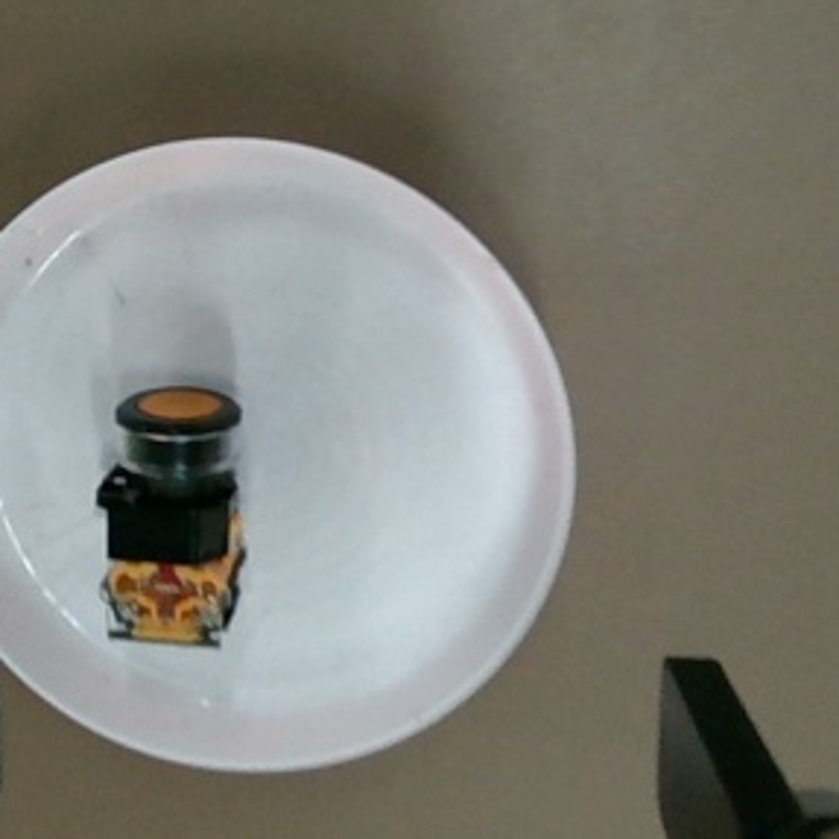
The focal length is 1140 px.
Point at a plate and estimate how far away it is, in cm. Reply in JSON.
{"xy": [279, 276], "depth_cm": 31.8}
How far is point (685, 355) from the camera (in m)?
0.33
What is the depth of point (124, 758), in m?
0.35
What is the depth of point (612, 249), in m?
0.32
